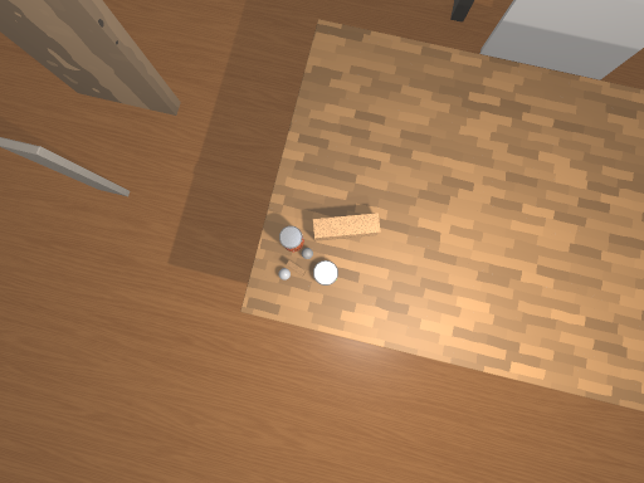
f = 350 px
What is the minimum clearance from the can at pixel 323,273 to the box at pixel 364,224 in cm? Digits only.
7
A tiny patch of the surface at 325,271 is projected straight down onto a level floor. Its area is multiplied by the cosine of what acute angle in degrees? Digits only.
0
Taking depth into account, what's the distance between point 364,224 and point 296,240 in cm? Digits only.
23
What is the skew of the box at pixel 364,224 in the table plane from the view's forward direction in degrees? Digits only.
85
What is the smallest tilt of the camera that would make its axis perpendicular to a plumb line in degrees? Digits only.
82
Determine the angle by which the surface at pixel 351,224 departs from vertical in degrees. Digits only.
90
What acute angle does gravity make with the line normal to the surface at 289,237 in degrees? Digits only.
0
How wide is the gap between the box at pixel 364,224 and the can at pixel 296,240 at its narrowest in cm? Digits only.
4
